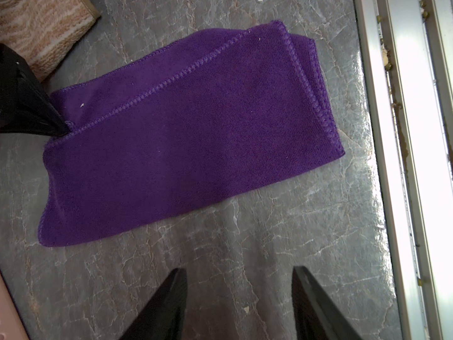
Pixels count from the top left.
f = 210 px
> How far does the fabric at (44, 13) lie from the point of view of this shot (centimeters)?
24.5
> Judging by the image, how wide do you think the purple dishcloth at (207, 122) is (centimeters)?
15.7
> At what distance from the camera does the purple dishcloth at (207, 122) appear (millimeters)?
197
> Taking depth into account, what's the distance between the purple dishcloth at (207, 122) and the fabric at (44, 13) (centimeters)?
23.8
